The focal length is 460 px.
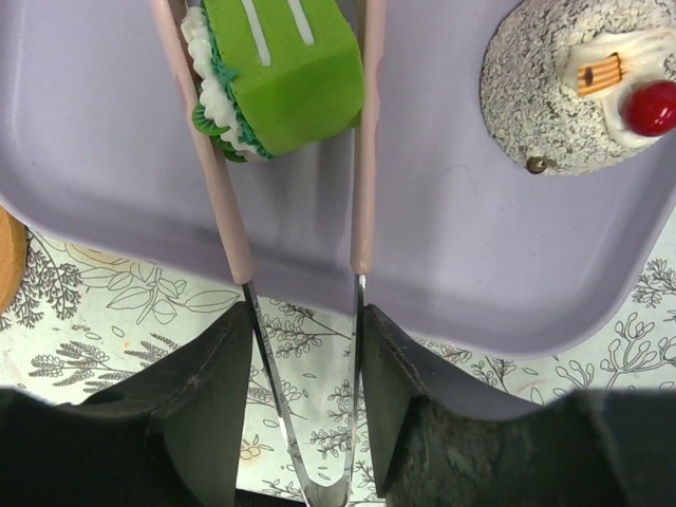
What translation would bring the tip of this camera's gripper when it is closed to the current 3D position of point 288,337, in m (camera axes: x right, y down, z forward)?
(-0.008, 0.012, 0.025)

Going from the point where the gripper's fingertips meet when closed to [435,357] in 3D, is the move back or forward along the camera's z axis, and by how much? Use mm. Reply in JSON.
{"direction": "back", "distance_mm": 49}

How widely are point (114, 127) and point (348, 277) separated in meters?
0.10

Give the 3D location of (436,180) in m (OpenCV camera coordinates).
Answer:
(0.033, -0.025, 0.158)

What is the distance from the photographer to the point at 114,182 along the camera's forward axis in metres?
0.15

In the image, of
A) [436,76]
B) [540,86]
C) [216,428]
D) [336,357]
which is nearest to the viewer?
[216,428]

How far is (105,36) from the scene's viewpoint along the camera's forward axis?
0.460 ft

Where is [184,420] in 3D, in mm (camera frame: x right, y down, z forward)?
(-22, 24, 65)

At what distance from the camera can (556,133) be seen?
13.2cm

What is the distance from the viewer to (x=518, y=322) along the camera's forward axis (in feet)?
0.57

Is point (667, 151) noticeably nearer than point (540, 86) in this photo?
No

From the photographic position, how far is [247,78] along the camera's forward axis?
3.90 inches

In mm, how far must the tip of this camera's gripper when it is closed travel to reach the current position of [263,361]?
26

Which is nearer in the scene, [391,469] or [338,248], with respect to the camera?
[391,469]

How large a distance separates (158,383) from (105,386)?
0.12m

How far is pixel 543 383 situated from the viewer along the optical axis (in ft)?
0.60

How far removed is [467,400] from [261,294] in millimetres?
101

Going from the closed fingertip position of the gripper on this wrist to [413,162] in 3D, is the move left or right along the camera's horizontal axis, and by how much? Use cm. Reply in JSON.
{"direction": "right", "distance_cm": 3.6}

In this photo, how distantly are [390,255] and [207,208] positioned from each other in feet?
0.22

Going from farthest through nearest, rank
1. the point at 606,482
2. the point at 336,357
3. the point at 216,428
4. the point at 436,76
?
1. the point at 336,357
2. the point at 436,76
3. the point at 216,428
4. the point at 606,482

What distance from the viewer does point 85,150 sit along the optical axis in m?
0.15

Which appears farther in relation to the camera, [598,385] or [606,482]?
[598,385]

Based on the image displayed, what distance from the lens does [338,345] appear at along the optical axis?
0.18 m

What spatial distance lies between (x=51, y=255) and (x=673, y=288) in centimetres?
23.0

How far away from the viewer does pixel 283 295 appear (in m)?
0.16

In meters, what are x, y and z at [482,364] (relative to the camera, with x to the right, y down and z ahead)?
(0.056, 0.043, 0.181)
